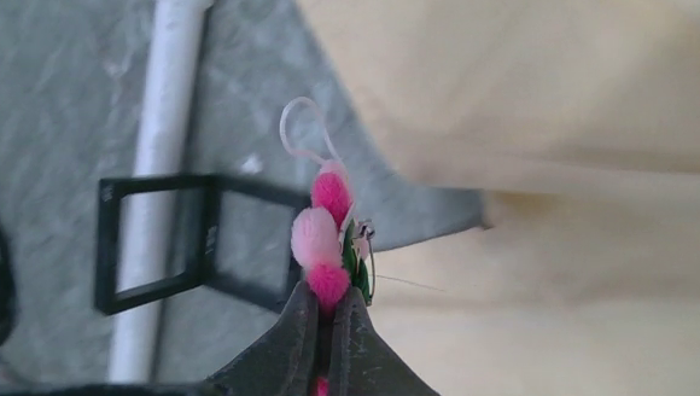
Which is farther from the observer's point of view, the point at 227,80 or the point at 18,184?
the point at 18,184

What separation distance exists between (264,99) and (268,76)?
13 millimetres

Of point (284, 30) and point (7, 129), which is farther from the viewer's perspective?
point (7, 129)

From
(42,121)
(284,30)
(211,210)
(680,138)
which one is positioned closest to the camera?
(680,138)

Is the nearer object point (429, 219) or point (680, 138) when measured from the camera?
point (680, 138)

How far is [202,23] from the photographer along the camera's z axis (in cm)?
30.3

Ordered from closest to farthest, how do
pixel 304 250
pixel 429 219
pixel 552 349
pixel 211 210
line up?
pixel 304 250 < pixel 552 349 < pixel 429 219 < pixel 211 210

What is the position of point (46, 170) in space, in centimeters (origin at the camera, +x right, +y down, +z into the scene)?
(-22.7, -2.0, 39.2)

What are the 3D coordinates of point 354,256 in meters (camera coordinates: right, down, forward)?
(0.001, 0.016, 0.140)

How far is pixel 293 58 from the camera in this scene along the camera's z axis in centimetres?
28.8

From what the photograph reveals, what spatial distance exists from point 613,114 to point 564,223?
5.0 cm

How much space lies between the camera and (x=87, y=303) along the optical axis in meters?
0.385

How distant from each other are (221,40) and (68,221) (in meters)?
0.189

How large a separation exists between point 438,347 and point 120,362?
0.212 metres

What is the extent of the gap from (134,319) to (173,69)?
0.157 metres

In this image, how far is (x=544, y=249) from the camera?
231 mm

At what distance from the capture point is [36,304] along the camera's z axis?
1.353ft

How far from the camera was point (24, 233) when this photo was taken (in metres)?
0.411

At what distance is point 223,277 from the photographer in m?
0.319

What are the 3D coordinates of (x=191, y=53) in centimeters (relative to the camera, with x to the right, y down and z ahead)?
(-9.0, -8.1, 30.2)

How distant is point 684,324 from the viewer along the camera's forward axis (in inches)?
8.00

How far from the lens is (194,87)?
1.051 feet

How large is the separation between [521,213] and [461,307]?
0.055 meters
